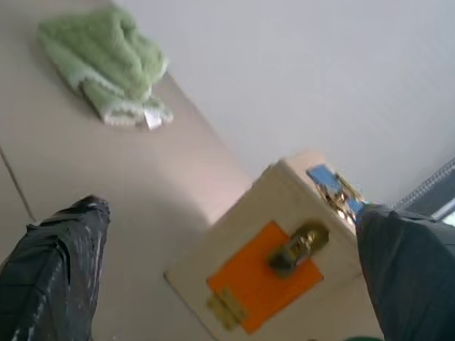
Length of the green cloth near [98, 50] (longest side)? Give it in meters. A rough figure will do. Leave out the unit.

0.15

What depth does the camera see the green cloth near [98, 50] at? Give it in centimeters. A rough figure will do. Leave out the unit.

42

